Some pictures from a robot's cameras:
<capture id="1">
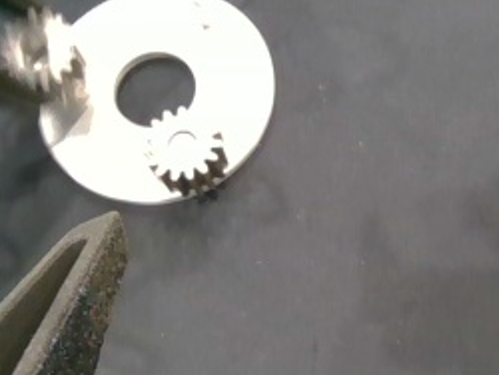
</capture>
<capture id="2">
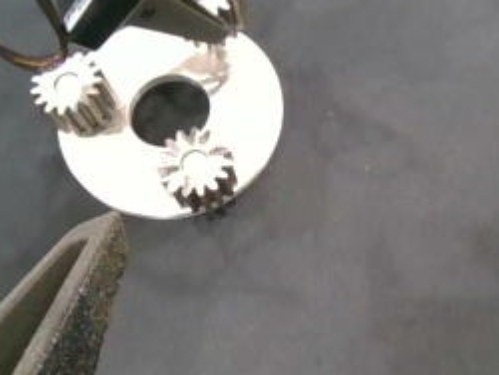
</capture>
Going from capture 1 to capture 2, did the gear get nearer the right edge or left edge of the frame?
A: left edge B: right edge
A
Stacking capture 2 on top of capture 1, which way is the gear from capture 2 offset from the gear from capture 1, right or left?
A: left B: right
A
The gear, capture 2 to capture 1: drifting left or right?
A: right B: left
A
